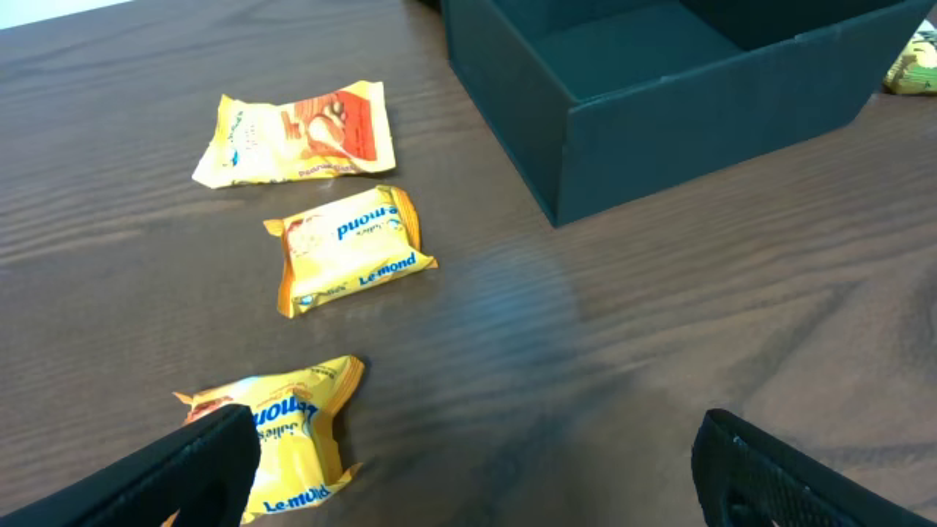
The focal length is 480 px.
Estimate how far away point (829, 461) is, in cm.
18.3
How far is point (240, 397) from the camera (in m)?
0.191
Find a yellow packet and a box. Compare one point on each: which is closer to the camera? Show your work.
Yellow packet: pixel (349, 240), depth: about 23.9 cm
Box: pixel (636, 92), depth: about 20.3 cm
Depths: 20.3 < 23.9
Answer: box
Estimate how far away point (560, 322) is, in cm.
22.8
